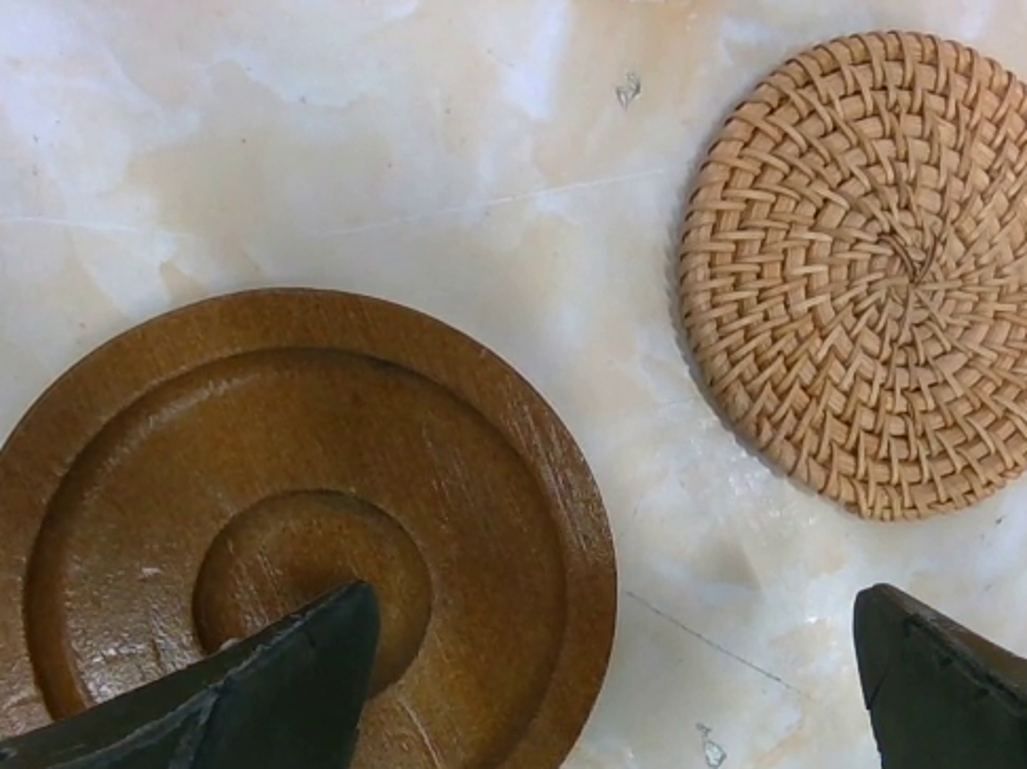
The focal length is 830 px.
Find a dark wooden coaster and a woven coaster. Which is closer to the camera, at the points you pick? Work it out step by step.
Dark wooden coaster: at (258, 451), depth ≈ 14.3 cm
Woven coaster: at (899, 265), depth ≈ 16.9 cm
Comparison: 14.3 < 16.9
Closer: dark wooden coaster
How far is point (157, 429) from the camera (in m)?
0.139
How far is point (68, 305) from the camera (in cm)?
14.2
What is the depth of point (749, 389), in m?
0.165
